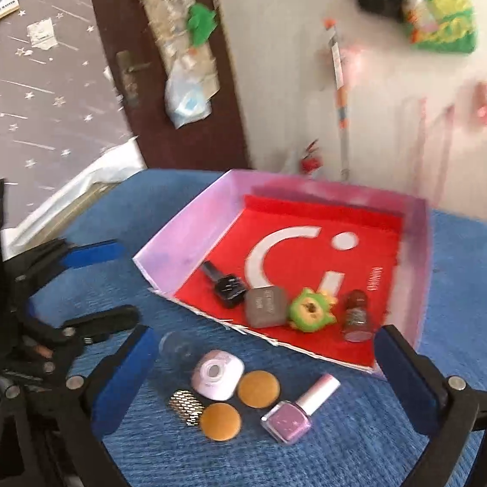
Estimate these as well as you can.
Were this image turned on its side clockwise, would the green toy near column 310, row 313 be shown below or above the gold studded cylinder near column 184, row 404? below
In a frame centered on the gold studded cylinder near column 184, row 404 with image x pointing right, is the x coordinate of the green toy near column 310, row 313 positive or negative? positive
